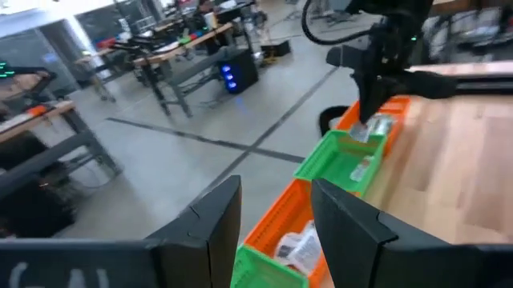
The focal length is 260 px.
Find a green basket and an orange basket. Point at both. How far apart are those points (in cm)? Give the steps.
Green basket: pixel (330, 163), depth ≈ 52.6 cm
Orange basket: pixel (289, 214), depth ≈ 43.3 cm
Difference in the image plane ≈ 12.3 cm
Depth difference = 52.6 - 43.3 = 9.3 cm
Distance = sqrt(difference in the image plane^2 + depth difference^2) = sqrt(12.3^2 + 9.3^2) = 15.4 cm
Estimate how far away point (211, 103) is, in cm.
365.5
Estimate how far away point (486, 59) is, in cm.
195.6
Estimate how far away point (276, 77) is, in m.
3.741
